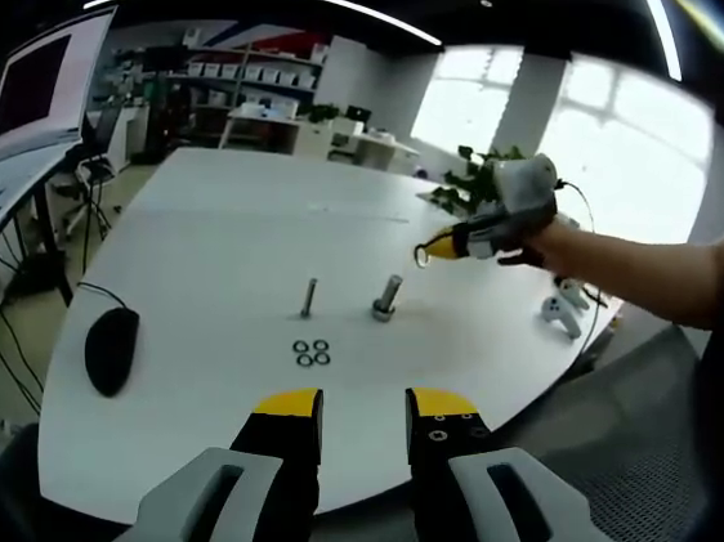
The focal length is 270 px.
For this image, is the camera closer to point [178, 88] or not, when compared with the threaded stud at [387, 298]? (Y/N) N
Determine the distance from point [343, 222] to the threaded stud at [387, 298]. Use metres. 0.316 m
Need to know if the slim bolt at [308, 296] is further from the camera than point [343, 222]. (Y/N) N
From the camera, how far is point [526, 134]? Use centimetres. 228.9 cm
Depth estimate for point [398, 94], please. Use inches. 173.7 in
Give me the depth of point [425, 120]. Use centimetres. 379.6 cm
